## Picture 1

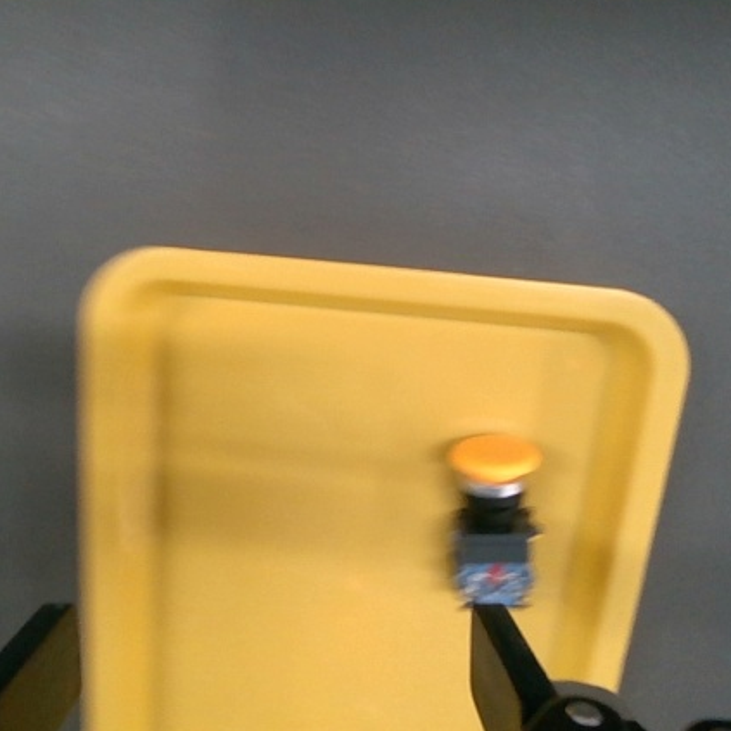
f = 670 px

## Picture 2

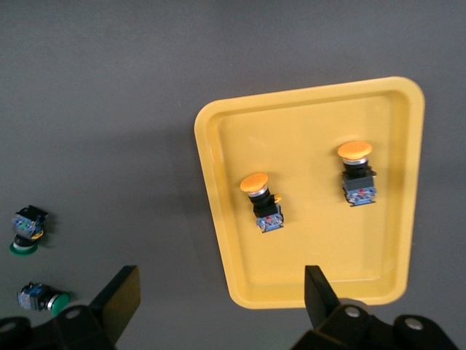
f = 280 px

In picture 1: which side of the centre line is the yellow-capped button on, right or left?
right
